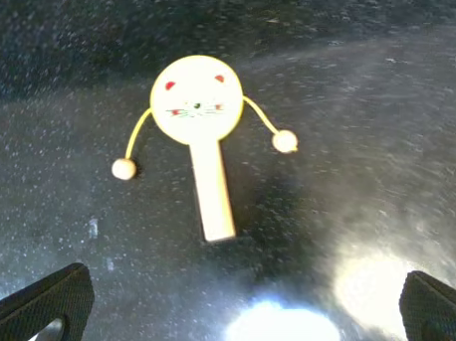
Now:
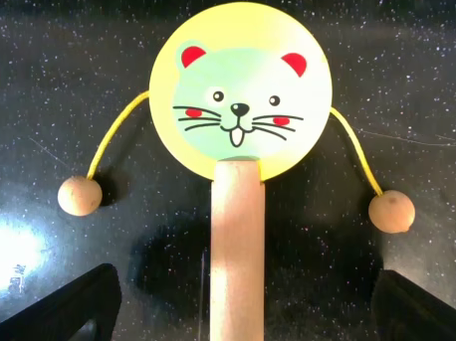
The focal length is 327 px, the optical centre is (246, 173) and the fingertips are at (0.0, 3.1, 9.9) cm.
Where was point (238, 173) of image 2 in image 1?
[202, 137]
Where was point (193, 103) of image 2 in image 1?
[175, 107]
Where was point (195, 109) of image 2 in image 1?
[176, 110]
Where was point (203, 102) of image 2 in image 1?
[179, 106]
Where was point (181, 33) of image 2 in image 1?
[162, 76]
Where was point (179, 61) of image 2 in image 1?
[164, 89]
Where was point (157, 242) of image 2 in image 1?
[168, 188]
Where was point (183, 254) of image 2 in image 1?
[184, 191]
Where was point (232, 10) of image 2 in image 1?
[185, 61]
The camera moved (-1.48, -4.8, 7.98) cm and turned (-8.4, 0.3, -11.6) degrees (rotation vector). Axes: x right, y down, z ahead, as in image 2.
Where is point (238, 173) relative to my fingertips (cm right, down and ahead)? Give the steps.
Same point in image 1: (202, 137)
Lens distortion: small
With the camera's turn undone = (202, 137) rotated by (8.4, -0.3, 11.6) degrees = (212, 79)
Disparity in y = 79 − 173 = -94 px
Pixels from centre = 79 − 173 = -94 px
Depth = (focal length × move down − pixels from centre × move ahead) ÷ disparity = (327 × (-4.8) − (-94) × 7.98) ÷ (-94) = (-1569.6 − (-750.12)) ÷ (-94) = -819.48 ÷ (-94) = 8.7 cm
Right of the camera = (x − centre x) × depth ÷ focal length = (238 − 246) × 8.7 ÷ 327 = -0.2 cm
Down from the camera = (y − centre y) × depth ÷ focal length = (173 − 173) × 8.7 ÷ 327 = 0.0 cm
From the fingertips = (right, down, depth) − fingertips = (-0.2, 0.0, 8.7) − (0.0, 3.1, 9.9) = (-0.2, -3.1, -1.2) cm
Is that point where the fingertips would close? no
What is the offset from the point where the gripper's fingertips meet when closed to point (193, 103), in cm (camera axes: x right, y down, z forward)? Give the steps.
Same point in image 1: (175, 107)
Lens distortion: small
With the camera's turn undone = (175, 107) rotated by (8.4, -0.3, 11.6) degrees = (190, 41)
Disparity in y = 41 − 103 = -62 px
Pixels from centre = 41 − 173 = -132 px
Depth = (focal length × move down − pixels from centre × move ahead) ÷ disparity = (327 × (-4.8) − (-132) × 7.98) ÷ (-62) = (-1569.6 − (-1053.36)) ÷ (-62) = -516.24 ÷ (-62) = 8.3 cm
Right of the camera = (x − centre x) × depth ÷ focal length = (193 − 246) × 8.3 ÷ 327 = -1.3 cm
Down from the camera = (y − centre y) × depth ÷ focal length = (103 − 173) × 8.3 ÷ 327 = -1.8 cm
From the fingertips = (right, down, depth) − fingertips = (-1.3, -1.8, 8.3) − (0.0, 3.1, 9.9) = (-1.3, -4.9, -1.6) cm
Is that point where the fingertips would close? no
